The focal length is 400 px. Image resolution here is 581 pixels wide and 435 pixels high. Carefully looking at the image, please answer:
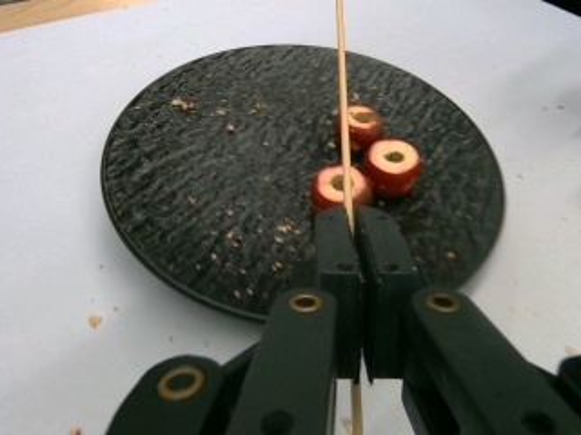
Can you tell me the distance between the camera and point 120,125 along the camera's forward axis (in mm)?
210

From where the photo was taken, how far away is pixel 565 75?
1.070 feet

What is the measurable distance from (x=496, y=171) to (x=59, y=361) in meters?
0.223

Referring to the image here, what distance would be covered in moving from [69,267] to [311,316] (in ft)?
0.511

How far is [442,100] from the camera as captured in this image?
248mm

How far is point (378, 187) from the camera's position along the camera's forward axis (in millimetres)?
201

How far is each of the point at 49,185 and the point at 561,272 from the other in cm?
27.1

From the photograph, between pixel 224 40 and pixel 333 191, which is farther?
pixel 224 40

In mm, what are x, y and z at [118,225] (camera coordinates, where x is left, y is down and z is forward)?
(72, 3, 170)

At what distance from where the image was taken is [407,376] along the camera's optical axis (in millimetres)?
72

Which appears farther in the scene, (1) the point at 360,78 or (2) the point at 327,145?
(1) the point at 360,78

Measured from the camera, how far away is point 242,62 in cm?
26.2

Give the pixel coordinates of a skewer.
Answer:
(342, 100)

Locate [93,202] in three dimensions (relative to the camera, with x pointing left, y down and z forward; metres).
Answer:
(0.101, -0.008, 0.207)

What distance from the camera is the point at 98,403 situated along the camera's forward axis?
0.484ft

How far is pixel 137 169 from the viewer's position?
196 mm

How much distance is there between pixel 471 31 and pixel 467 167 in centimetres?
22.2

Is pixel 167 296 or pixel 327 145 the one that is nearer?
pixel 167 296
